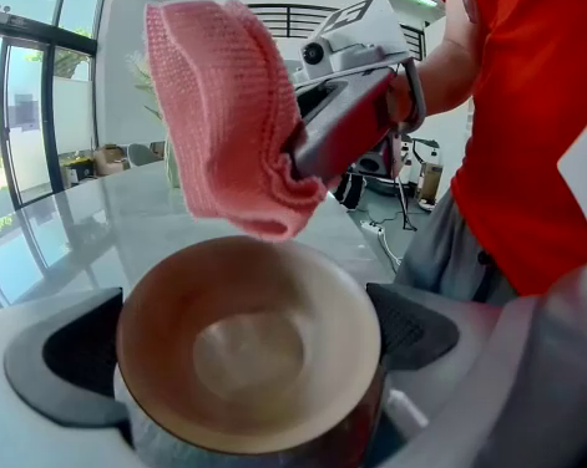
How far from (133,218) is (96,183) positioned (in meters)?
0.364

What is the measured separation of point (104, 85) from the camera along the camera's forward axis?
5.218 ft

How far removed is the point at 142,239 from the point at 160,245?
0.116 ft

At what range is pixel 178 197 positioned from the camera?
1.151 ft

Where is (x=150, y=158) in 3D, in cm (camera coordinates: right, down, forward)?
(-124.6, -63.6, 126.0)

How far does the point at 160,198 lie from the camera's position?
334 millimetres

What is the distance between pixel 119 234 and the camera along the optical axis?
20.7cm

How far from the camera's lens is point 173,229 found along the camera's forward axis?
0.797ft

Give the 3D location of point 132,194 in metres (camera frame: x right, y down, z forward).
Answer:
(-0.373, -0.080, 0.336)

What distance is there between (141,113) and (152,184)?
450.9 cm

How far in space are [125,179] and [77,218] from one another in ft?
0.964

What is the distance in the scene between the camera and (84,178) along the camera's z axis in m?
1.784

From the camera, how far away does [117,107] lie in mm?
2092

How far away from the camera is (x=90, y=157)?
1.794 meters
